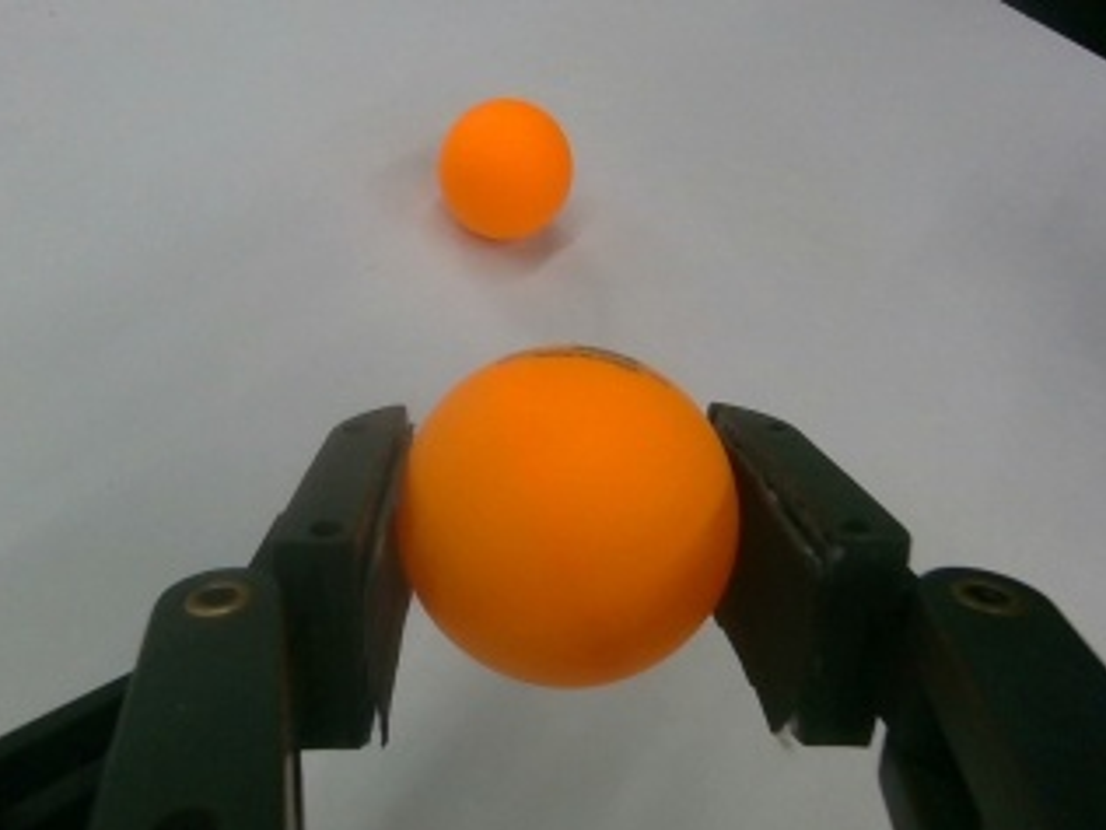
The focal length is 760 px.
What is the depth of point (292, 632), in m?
0.072
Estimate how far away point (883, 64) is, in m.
0.341
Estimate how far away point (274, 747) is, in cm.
5.2
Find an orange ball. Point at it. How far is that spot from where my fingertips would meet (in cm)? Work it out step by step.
Where the fingertips would meet: at (548, 470), depth ~ 11.4 cm
Orange ball: at (505, 148), depth ~ 21.0 cm
Forward = object depth - fingertip depth = 21.0 - 11.4 = 9.6 cm
Right of the fingertips ~ -0.3 cm
Down from the fingertips ~ -8.3 cm
Straight-line distance = sqrt(forward**2 + right**2 + down**2) = sqrt(9.6**2 + (-0.3)**2 + (-8.3)**2) = 12.7 cm
